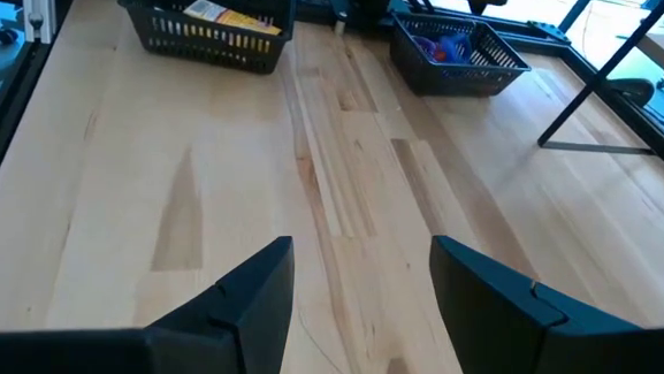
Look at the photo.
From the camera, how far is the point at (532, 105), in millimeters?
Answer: 508 millimeters
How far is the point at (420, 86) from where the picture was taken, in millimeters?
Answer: 441 millimeters
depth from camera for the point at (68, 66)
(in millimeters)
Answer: 336 millimeters
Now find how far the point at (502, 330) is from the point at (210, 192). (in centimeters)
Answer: 25.3 centimeters
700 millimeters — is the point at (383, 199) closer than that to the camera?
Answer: Yep
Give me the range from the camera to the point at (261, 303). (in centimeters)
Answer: 7.1 centimeters
